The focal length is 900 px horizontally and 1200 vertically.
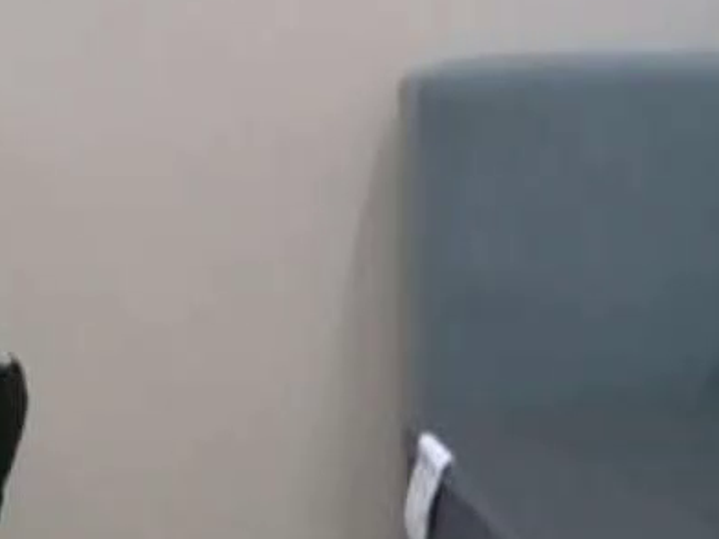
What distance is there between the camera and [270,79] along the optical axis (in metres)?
1.16

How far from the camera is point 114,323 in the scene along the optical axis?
3.810ft

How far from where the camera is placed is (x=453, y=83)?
3.506ft

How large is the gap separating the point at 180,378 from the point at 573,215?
52.6 cm

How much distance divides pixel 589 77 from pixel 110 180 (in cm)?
59.2

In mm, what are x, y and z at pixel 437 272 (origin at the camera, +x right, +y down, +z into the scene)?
(92, 4, 1067)

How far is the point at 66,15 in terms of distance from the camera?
3.648 ft

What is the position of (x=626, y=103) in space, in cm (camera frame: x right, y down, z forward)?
(30.9, -14.2, 107.1)

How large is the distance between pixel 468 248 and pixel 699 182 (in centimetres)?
27.7

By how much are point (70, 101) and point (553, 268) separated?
24.07 inches

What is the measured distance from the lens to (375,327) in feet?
4.02

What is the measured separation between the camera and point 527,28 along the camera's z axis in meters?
1.21

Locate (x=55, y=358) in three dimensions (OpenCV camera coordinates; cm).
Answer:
(-39.7, 8.8, 115.2)

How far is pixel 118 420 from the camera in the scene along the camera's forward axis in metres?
1.17

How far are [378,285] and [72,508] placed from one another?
0.47m

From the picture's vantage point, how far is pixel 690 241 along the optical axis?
1.08 m

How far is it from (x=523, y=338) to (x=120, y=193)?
0.52m

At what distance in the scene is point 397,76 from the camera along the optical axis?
1191 mm
